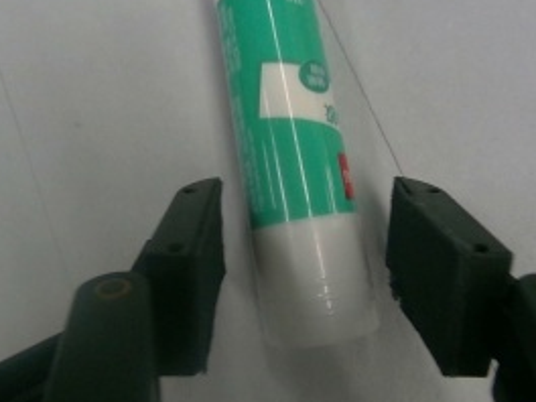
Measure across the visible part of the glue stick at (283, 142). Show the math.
True span: about 2.2 cm
Opposite edges: (238, 150), (340, 133)
Span in the image = sqrt((340 - 238)^2 + (150 - 133)^2) = 103 px
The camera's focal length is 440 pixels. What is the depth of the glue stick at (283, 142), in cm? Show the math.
Depth = focal length * true span / span in the image = 440 * 2.2 / 103 = 9.4 cm
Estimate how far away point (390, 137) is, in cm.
11.8
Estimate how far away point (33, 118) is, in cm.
12.0
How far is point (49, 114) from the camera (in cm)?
12.0
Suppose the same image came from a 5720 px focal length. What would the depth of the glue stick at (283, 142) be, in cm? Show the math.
Depth = focal length * true span / span in the image = 5720 * 2.2 / 103 = 122.2 cm
